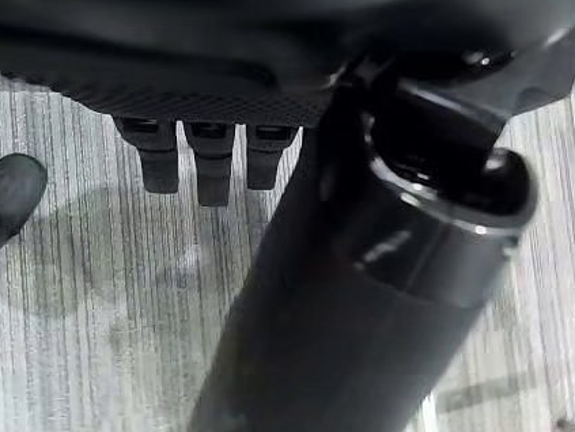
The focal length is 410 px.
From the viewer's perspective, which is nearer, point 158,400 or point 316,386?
point 316,386

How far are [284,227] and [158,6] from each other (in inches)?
1.44

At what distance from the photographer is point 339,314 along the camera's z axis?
0.198 feet

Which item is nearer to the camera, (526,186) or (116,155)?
(526,186)

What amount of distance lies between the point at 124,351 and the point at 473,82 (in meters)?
0.563

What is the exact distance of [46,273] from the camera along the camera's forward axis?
50.1 cm

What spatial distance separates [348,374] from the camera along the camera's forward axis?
0.063 m

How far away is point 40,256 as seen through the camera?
0.498 metres

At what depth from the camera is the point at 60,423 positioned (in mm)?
510

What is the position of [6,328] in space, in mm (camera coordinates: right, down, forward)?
(-339, 135, 488)

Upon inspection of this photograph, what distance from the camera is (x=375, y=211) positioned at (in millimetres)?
55

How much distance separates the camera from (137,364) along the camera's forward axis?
21.13 inches

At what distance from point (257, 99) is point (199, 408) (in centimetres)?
6.3

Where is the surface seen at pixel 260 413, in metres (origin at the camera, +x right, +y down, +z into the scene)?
(-0.005, 0.034, 0.073)

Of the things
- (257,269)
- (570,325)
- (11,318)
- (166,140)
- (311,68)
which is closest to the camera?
(311,68)

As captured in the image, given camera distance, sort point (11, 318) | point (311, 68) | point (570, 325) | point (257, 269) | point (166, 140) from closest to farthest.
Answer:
point (311, 68) → point (257, 269) → point (166, 140) → point (11, 318) → point (570, 325)

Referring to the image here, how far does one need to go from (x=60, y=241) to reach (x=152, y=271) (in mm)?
120

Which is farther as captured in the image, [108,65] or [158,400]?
[158,400]

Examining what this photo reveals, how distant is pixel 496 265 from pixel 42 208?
551mm

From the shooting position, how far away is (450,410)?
675mm

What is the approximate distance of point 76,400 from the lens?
0.515 m

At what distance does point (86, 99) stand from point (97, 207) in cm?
49.1

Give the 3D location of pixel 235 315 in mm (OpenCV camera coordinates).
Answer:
(-10, 18, 77)
